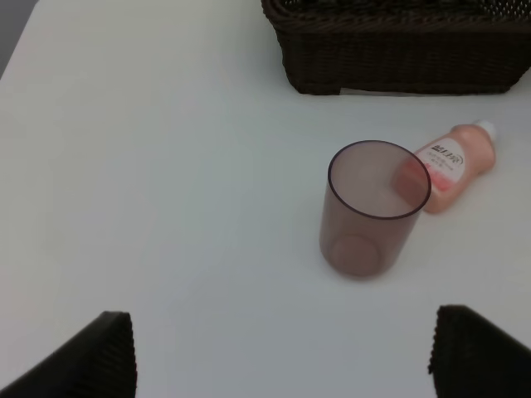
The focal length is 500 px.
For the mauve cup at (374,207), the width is 6.3 centimetres.
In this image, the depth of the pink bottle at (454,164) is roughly 42.2 centimetres.
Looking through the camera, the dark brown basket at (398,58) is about 47.9 centimetres away.
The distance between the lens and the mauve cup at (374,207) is 38.3 centimetres.
